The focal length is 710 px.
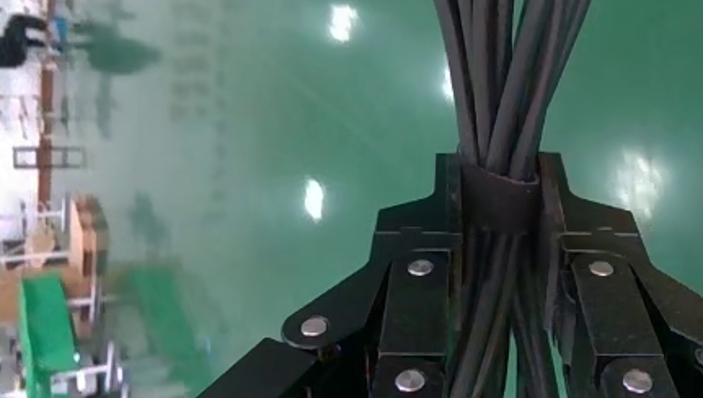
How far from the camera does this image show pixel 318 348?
0.11m

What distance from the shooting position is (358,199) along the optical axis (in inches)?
36.73

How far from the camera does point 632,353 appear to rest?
98mm

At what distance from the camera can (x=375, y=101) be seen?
87.1 cm

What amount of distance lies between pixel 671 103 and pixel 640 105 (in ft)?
0.09

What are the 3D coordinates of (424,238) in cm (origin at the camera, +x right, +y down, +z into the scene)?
(1.4, 0.8, 13.5)

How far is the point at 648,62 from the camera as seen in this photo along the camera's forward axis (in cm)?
49.5

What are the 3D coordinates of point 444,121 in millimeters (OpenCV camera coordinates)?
(100, -82, 746)

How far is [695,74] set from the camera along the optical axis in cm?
46.1

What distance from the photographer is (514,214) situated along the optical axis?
0.15 meters

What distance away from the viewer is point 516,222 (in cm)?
15.0

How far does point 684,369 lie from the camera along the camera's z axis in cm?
10.4

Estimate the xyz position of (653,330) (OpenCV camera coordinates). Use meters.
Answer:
(0.045, 0.020, 0.102)
